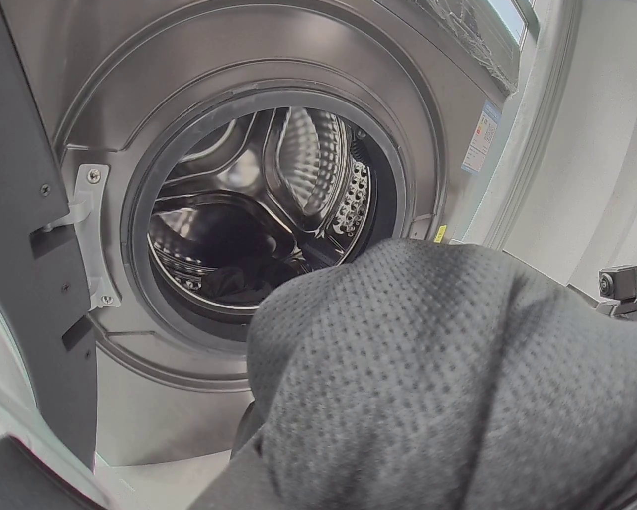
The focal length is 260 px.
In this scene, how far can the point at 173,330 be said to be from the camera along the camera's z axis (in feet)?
0.849

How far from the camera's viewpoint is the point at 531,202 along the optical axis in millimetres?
1709

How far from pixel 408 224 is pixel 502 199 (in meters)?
1.710

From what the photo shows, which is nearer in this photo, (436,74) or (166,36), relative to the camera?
(166,36)

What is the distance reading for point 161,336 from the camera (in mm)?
257

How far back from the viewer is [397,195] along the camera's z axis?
11.84 inches

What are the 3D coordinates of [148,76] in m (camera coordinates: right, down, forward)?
(-0.124, -0.119, 0.140)

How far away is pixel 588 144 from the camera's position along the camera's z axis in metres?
1.238

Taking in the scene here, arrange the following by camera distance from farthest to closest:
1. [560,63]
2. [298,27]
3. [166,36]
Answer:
[560,63]
[298,27]
[166,36]

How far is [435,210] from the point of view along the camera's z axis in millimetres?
353

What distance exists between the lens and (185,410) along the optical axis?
0.324m

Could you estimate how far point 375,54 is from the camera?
19.4 centimetres

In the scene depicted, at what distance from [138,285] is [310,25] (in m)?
0.268

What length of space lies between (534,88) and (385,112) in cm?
203.3

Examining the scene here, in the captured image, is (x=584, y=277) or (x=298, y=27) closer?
(x=298, y=27)

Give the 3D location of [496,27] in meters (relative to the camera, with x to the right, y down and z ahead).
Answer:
(0.227, -0.304, 0.213)

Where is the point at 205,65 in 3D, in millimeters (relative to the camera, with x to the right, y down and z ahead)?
(-87, -133, 153)

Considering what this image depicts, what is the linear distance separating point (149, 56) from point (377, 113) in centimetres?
20.5

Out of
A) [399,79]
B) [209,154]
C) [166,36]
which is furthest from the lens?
[209,154]

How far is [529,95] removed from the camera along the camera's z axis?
1252 millimetres

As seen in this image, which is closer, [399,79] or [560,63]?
[399,79]

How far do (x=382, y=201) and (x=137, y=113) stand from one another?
0.281 m
